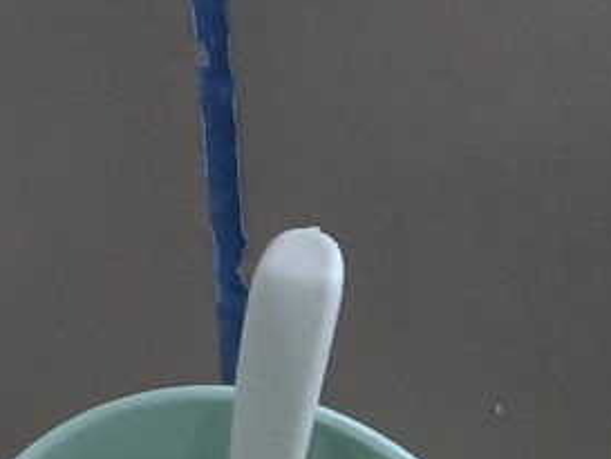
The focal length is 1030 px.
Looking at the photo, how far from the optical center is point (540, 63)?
268mm

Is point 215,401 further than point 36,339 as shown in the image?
No

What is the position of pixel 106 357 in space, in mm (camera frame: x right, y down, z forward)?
(-54, 35, 278)

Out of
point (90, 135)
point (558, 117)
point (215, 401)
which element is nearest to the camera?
point (215, 401)

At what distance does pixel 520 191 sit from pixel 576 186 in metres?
0.013

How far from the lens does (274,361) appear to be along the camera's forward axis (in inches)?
10.29

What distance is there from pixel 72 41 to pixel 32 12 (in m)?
0.016

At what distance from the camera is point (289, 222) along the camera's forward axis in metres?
0.274

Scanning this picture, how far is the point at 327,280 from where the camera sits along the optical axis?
26.6 cm

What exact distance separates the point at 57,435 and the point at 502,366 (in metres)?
0.109

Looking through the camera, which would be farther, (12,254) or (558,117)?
(12,254)

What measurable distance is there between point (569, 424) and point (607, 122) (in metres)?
0.072

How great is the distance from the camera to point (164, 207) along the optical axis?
0.919ft

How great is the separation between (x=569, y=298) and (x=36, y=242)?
0.462 ft

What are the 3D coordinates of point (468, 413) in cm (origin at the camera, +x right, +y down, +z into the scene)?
(4.0, 4.5, 26.0)

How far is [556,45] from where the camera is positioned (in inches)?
10.54

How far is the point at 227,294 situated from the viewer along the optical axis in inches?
10.78

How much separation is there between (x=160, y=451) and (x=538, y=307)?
0.319 ft

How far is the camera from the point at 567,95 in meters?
0.266

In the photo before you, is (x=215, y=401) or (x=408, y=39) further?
(x=408, y=39)

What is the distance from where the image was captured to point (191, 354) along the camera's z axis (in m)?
0.274

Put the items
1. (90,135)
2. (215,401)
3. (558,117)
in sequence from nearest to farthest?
1. (215,401)
2. (558,117)
3. (90,135)

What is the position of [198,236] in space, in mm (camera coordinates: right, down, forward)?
(-29, 2, 277)
